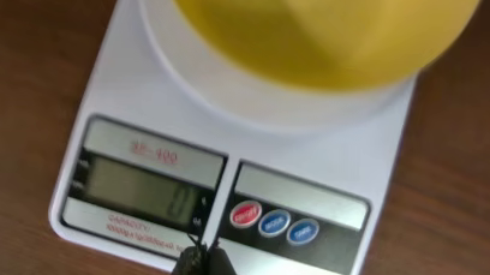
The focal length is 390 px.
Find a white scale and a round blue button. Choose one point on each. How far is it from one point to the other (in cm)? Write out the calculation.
White scale: pixel (196, 161), depth ≈ 18.6 cm
Round blue button: pixel (274, 223), depth ≈ 18.7 cm
Offset in the image plane ≈ 4.8 cm
Depth offset = 18.7 - 18.6 = 0.1 cm
Distance = √(offset in the image plane² + depth offset²) = √(4.8² + 0.1²) = 4.8 cm
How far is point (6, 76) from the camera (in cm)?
20.5
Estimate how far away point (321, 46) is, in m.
0.17
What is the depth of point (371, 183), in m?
0.19
